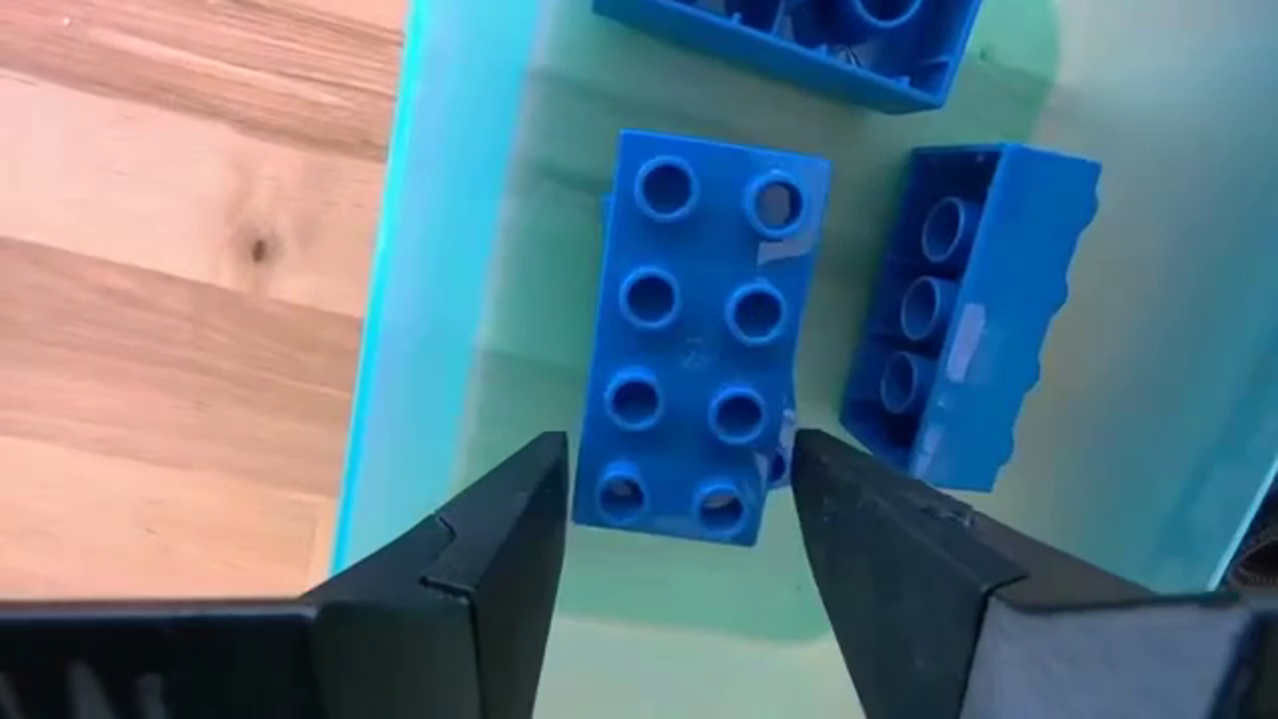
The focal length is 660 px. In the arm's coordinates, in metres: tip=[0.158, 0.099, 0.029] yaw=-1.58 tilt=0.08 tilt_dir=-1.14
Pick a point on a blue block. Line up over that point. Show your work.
Blue block: at (687, 318)
Spot straight below the gripper: (698, 467)
Error right in the picture: about -0.003 m
Error up in the picture: about 0.027 m
Picture right, in the arm's axes = (cos(yaw), sin(yaw)) = (cos(-1.58), sin(-1.58)) = (-0.009, -1.000)
Picture up, in the arm's axes = (-sin(yaw), cos(yaw)) = (1.000, -0.009)
Move = error right * picture right + error up * picture up = -0.003 * (-0.009, -1.000) + 0.027 * (1.000, -0.009) = (0.027, 0.003) m
Goal = tip + move = (0.158, 0.099) + (0.027, 0.003) = (0.185, 0.102) m
Distance to move = sqrt(0.027^2 + 0.003^2) = 0.027 m
Lined up before moving (within 0.02 m)? 0.027 >= 0.02, so no
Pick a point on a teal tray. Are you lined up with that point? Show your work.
Teal tray: at (450, 300)
Spot straight below the gripper: (698, 467)
Error right in the picture: about -0.046 m
Error up in the picture: about 0.020 m
Picture right, in the arm's axes = (cos(yaw), sin(yaw)) = (cos(-1.58), sin(-1.58)) = (-0.009, -1.000)
Picture up, in the arm's axes = (-sin(yaw), cos(yaw)) = (1.000, -0.009)
Move = error right * picture right + error up * picture up = -0.046 * (-0.009, -1.000) + 0.020 * (1.000, -0.009) = (0.020, 0.046) m
Goal = tip + move = (0.158, 0.099) + (0.020, 0.046) = (0.178, 0.145) m
Distance to move = sqrt(0.020^2 + 0.046^2) = 0.050 m
Lined up (within 0.02 m)? 0.050 >= 0.02, so no
